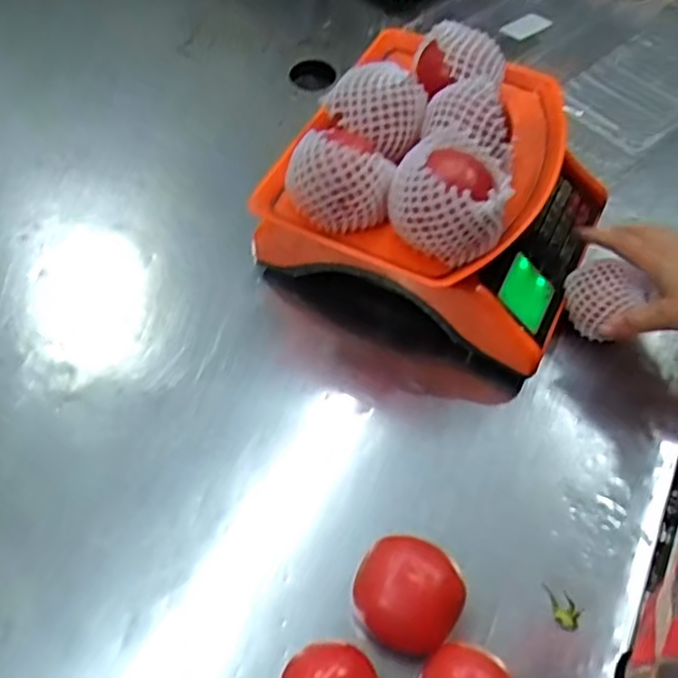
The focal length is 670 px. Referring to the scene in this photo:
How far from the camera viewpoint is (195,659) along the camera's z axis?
493mm

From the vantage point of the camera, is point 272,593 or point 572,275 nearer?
point 272,593

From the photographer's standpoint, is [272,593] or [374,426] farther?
[374,426]

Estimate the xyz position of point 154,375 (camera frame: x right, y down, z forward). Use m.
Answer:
(-0.169, 0.034, 0.614)

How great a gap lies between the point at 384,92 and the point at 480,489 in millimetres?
339

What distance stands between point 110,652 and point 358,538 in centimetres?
20.3

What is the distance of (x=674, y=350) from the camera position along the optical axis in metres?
0.646

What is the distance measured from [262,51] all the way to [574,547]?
0.686m

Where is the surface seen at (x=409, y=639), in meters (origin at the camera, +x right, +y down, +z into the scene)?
(0.049, 0.208, 0.466)

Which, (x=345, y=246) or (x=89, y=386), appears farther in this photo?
(x=89, y=386)

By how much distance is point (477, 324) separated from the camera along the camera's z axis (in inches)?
23.18

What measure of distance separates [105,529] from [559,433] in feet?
1.296

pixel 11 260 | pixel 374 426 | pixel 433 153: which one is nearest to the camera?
pixel 433 153

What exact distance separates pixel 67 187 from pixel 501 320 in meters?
0.495

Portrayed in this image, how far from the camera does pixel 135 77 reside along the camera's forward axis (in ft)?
2.814

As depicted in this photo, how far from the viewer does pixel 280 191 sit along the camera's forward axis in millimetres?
563

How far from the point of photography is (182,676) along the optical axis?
1.597 ft

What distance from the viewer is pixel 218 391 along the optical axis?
612 millimetres

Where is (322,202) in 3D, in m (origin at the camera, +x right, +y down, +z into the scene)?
(-0.013, -0.107, 0.528)

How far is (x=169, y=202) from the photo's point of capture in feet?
2.406

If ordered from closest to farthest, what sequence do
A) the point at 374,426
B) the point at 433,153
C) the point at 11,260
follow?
the point at 433,153 → the point at 374,426 → the point at 11,260

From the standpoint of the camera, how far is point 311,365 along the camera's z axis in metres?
0.629

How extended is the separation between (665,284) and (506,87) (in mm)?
244
